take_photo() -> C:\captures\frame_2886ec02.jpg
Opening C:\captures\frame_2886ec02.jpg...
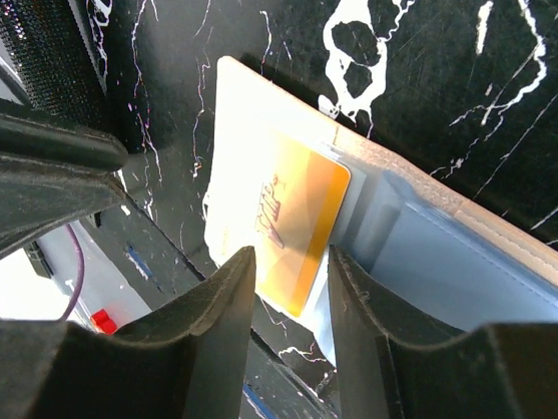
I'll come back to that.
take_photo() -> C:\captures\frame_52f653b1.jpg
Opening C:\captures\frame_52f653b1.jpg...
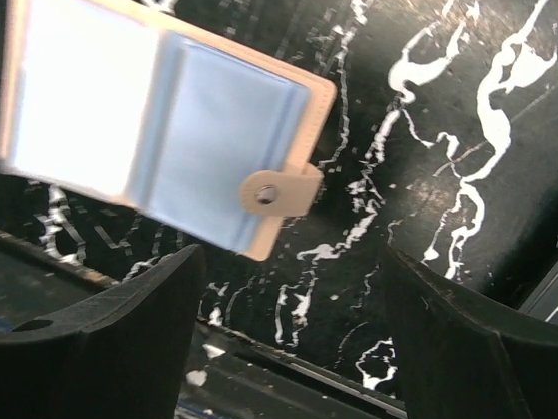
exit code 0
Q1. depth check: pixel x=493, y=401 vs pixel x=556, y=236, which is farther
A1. pixel x=556, y=236

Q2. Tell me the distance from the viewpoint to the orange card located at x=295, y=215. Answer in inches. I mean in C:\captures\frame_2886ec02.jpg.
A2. 6.0 inches

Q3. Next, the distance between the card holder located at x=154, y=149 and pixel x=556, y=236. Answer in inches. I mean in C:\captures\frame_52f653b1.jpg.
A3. 8.2 inches

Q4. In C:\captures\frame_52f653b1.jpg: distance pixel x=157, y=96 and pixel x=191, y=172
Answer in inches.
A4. 1.6 inches

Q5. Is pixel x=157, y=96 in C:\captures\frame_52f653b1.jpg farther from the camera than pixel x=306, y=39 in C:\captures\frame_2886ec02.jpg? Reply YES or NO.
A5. YES

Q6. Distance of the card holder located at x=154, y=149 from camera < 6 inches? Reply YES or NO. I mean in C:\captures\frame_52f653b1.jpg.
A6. NO

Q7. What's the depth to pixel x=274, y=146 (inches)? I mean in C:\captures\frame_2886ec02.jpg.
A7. 5.7 inches

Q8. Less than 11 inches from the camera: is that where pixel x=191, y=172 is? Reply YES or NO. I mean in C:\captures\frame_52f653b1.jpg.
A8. YES

